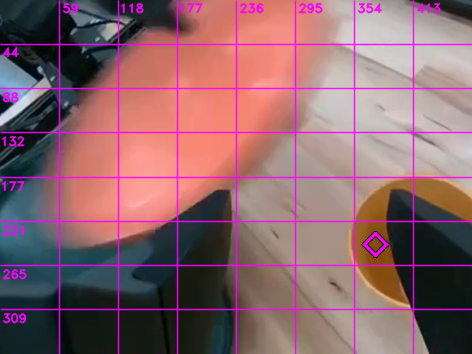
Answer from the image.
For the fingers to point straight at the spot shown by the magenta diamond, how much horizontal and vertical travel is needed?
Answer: Right 0.056 metres, down 0.098 metres.
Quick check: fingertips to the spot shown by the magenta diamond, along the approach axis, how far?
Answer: 0.123 metres.
